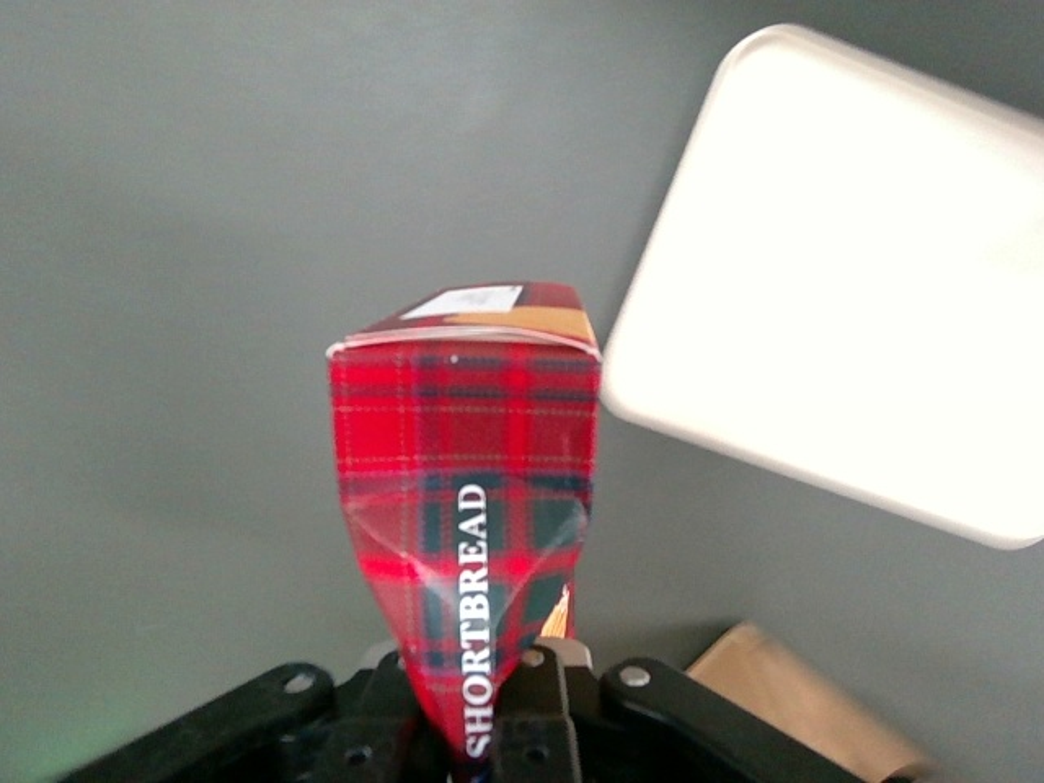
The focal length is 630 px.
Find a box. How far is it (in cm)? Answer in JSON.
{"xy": [467, 490], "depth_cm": 9.1}
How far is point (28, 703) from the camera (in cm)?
57.2
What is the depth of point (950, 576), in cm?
50.9
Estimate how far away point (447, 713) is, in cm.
9.8
